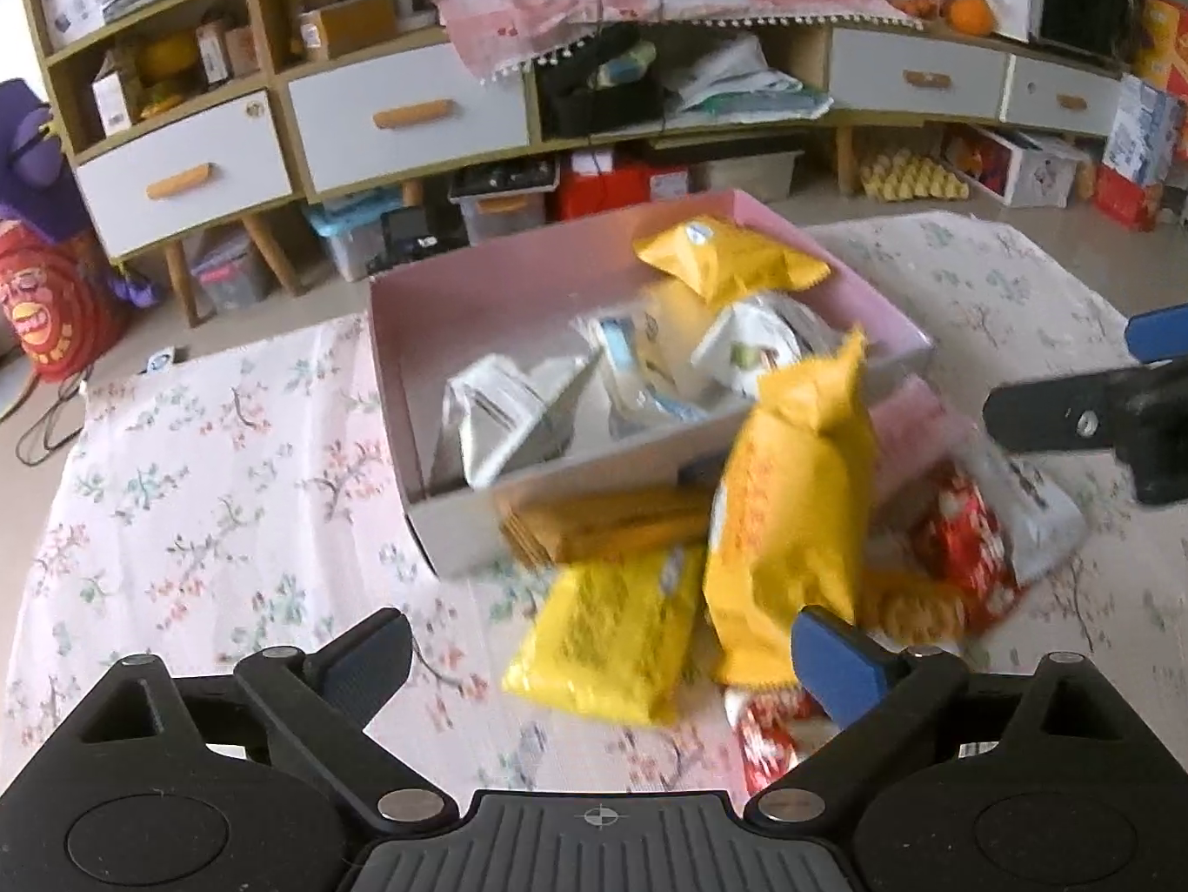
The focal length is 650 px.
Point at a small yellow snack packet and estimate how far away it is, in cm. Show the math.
Location: (604, 649)
Edge pixels: (544, 608), (688, 642)
Span in pixels = sqrt((688 - 544)^2 + (642 - 608)^2) = 148 px
Real span ≈ 5.3 cm
Distance from the camera = focal length * real span / span in pixels = 650 * 5.3 / 148 = 23.3 cm
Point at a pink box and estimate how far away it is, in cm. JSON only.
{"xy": [512, 296], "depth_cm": 39.9}
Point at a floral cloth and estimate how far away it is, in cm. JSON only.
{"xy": [503, 24], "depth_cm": 80.7}
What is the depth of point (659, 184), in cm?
107.1
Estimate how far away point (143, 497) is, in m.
0.31
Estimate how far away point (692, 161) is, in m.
1.06
